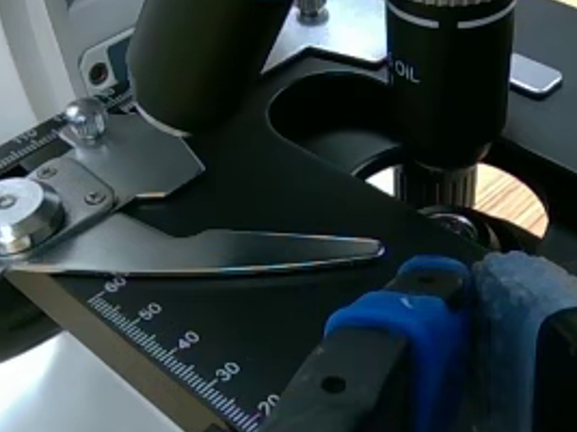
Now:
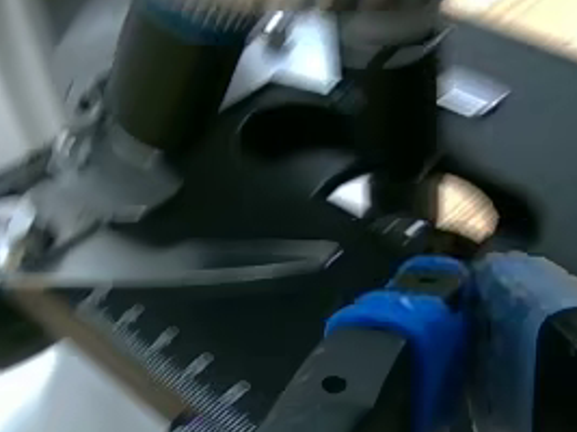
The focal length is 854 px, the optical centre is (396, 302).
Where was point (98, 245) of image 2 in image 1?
[112, 231]
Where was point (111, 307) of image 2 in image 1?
[126, 303]
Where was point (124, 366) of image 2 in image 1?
[139, 366]
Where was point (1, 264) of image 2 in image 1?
[4, 249]
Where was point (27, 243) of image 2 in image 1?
[33, 226]
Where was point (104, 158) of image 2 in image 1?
[120, 134]
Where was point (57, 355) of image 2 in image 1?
[58, 342]
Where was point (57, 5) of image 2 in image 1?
out of view
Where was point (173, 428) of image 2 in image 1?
out of view
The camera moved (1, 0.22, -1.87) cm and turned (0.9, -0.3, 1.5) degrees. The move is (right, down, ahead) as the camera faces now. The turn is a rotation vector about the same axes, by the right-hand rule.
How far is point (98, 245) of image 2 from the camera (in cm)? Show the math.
In image 1: (112, 231)
Lens distortion: small
Without the rotation = (112, 231) rotated by (-0.9, 0.3, -1.5) degrees = (116, 252)
Parallax in x = 116 - 98 = 18 px
Pixels from centre = 116 - 396 = -280 px
Depth = (focal length · move right - pixels from centre · move ahead) / parallax = (854 · 1 - (-280) · (-1.87)) / 18 = (854 - 523.6) / 18 = 330.4 / 18 = 18.4 cm
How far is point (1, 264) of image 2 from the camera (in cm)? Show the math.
In image 1: (4, 249)
Lens distortion: small
Without the rotation = (4, 249) rotated by (-0.9, 0.3, -1.5) degrees = (9, 273)
Parallax in y = 273 - 264 = 9 px, too small to triangulate
Depth ≈ 16.8 cm
